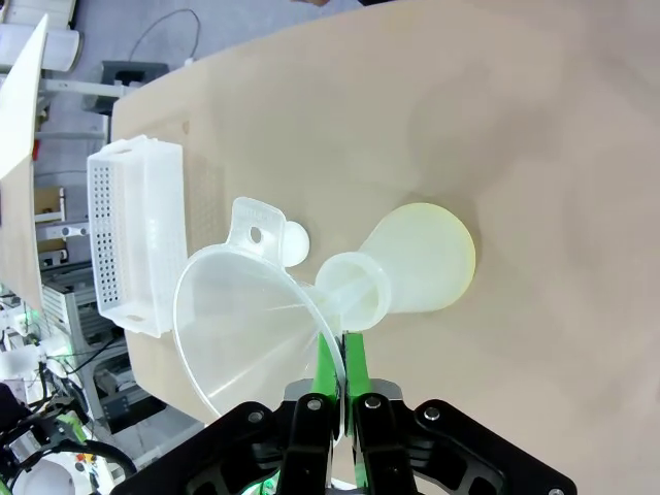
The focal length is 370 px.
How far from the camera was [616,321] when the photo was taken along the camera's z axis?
26.9 cm

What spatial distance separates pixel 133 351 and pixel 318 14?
135.7 cm

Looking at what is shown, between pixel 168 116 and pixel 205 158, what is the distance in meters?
0.12

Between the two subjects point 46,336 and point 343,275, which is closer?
point 343,275

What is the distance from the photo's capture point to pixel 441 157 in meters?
0.34

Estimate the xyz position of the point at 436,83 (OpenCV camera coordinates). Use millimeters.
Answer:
(101, -164, 324)

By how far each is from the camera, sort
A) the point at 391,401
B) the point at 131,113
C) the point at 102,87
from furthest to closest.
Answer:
the point at 102,87
the point at 131,113
the point at 391,401

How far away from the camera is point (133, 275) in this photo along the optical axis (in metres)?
0.63

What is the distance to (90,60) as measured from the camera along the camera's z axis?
2.27 m

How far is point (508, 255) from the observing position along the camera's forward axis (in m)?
0.32

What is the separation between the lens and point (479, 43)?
0.30 meters

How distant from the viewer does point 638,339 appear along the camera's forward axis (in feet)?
0.84

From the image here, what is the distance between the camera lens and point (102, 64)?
1488mm

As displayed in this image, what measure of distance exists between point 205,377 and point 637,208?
0.35m

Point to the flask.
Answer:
(421, 269)

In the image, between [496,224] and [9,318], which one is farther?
[9,318]

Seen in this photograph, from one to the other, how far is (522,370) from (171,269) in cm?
46.6

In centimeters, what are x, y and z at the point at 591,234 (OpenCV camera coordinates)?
(22.9, -1.7, 27.4)

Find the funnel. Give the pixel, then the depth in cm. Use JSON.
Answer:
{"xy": [242, 335], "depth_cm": 18.1}
